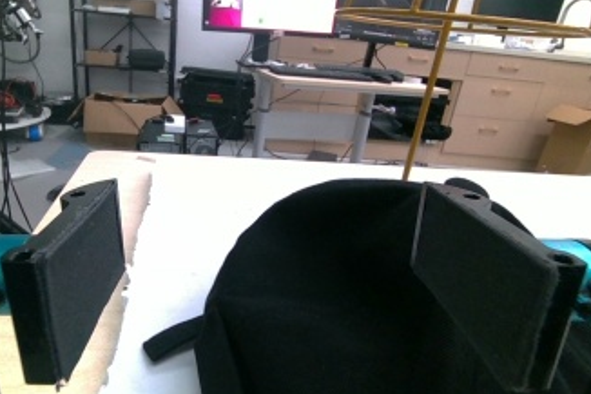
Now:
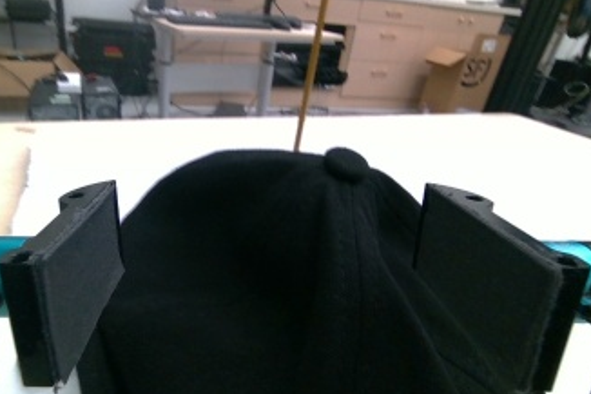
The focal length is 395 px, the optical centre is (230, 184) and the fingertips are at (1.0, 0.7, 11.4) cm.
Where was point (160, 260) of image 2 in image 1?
[275, 272]
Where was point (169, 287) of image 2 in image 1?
[283, 296]
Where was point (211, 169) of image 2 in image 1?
[329, 194]
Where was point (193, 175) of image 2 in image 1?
[311, 198]
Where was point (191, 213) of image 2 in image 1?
[305, 233]
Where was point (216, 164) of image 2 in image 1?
[334, 189]
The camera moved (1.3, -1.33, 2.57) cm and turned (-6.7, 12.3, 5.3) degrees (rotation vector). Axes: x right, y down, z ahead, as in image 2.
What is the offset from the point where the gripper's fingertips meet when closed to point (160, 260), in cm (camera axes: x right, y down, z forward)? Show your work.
Same point in image 1: (275, 272)
Lens distortion: small
Without the rotation = (275, 272) rotated by (6.7, -12.3, -5.3) degrees = (196, 224)
Disparity in x = 196 - 160 = 36 px
Pixels from centre = 196 - 230 = -34 px
Depth = (focal length * move right - pixels from centre * move ahead) / disparity = (395 * 1.3 - (-34) * 2.57) / 36 = (513.5 - (-87.38)) / 36 = 600.88 / 36 = 16.7 cm
Right of the camera = (x - centre x) * depth / focal length = (160 - 230) * 16.7 / 395 = -3.0 cm
Down from the camera = (y - centre y) * depth / focal length = (260 - 184) * 16.7 / 395 = 3.2 cm
From the fingertips = (right, down, depth) - fingertips = (-3.0, 3.2, 16.7) - (1.0, 0.7, 11.4) = (-4.0, 2.5, 5.3) cm
Is that point where the fingertips would close? no
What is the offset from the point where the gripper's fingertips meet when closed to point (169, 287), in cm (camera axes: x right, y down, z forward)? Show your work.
Same point in image 1: (283, 296)
Lens distortion: small
Without the rotation = (283, 296) rotated by (6.7, -12.3, -5.3) degrees = (205, 245)
Disparity in y = 245 - 287 = -42 px
Pixels from centre = 245 - 184 = 61 px
Depth = (focal length * move down - pixels from centre * move ahead) / disparity = (395 * (-1.33) - 61 * 2.57) / (-42) = (-525.35 - 156.77) / (-42) = -682.12 / (-42) = 16.2 cm
Right of the camera = (x - centre x) * depth / focal length = (169 - 230) * 16.2 / 395 = -2.5 cm
Down from the camera = (y - centre y) * depth / focal length = (287 - 184) * 16.2 / 395 = 4.2 cm
From the fingertips = (right, down, depth) - fingertips = (-2.5, 4.2, 16.2) - (1.0, 0.7, 11.4) = (-3.5, 3.5, 4.8) cm
Is that point where the fingertips would close? no
